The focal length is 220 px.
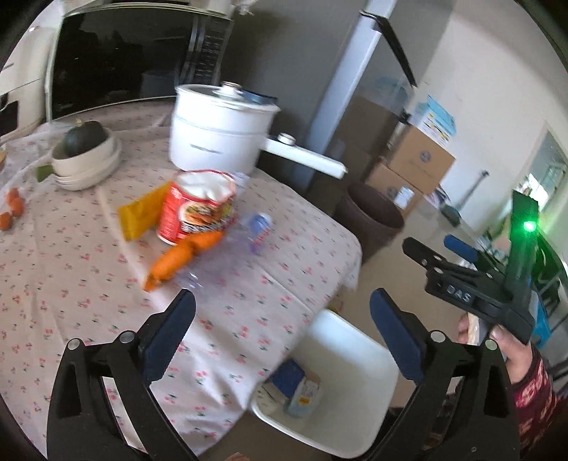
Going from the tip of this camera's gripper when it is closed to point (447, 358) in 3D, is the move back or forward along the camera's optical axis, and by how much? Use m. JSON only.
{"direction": "back", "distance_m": 0.079}

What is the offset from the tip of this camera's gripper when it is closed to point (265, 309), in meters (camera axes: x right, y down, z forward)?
(-0.023, 0.067, 0.141)

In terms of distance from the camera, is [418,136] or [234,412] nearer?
[234,412]

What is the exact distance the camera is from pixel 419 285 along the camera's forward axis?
0.969 metres

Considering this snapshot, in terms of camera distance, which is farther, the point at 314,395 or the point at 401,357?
the point at 314,395

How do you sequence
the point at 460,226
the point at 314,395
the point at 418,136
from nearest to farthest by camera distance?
the point at 314,395 < the point at 418,136 < the point at 460,226

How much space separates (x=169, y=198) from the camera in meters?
0.261

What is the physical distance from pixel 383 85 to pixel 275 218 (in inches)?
23.75

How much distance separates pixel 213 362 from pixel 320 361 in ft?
1.141

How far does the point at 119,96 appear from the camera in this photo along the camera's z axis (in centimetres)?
32.7

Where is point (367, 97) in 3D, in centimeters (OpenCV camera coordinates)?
(25.7, -40.9, 53.8)

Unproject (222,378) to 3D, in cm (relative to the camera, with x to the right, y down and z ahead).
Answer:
(-6.5, 15.9, 19.0)

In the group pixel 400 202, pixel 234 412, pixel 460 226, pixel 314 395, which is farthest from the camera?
pixel 460 226

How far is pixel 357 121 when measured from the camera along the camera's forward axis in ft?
1.978

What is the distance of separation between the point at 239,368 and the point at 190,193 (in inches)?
8.53

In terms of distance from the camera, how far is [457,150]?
1.791 meters

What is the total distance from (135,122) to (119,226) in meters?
0.351

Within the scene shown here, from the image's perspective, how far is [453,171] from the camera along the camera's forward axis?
1.905m

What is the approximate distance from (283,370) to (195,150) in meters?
0.523

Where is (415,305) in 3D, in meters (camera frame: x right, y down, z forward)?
(0.618, 0.345, 0.851)

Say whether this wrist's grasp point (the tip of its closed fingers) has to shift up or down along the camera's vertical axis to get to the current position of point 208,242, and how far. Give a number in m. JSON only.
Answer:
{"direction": "up", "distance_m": 0.022}

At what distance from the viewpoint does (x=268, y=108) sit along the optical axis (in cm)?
39.7

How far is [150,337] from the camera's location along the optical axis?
0.065 m

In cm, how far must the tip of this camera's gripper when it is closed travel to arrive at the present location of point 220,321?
14.9

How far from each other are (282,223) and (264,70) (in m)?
0.532

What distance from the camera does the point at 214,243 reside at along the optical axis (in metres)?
0.253

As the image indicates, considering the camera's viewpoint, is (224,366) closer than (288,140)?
Yes
